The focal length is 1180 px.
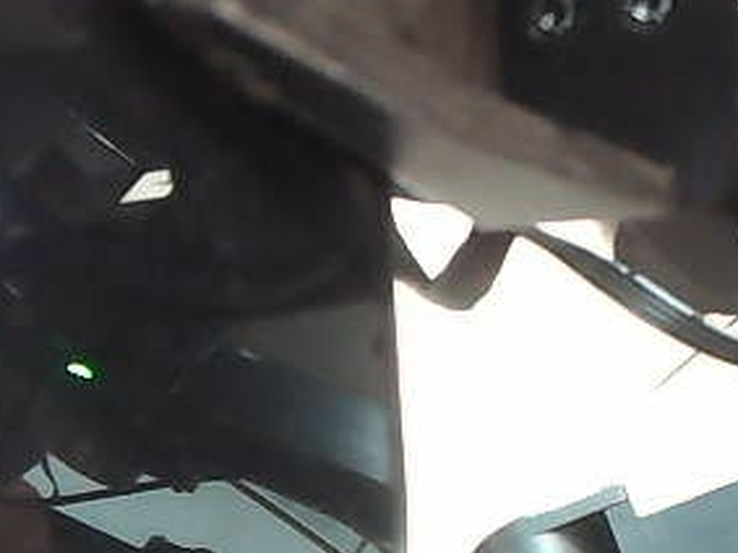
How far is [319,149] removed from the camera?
10.6 cm

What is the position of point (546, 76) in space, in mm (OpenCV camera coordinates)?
(19, -21, 132)

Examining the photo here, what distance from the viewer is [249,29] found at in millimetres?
89

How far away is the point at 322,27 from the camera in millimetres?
94

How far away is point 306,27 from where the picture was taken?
0.092 meters

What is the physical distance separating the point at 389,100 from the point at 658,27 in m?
0.042

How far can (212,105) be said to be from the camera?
9.5 cm

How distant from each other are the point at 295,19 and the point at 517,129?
0.103ft

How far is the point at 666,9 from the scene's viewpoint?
0.127 m

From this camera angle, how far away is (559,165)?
0.120 meters

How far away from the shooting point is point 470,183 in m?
0.118

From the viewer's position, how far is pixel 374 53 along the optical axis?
0.099 meters

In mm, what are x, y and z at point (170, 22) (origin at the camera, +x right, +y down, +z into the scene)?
(-14, -18, 88)

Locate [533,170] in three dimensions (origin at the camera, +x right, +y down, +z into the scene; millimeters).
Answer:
(16, -10, 117)
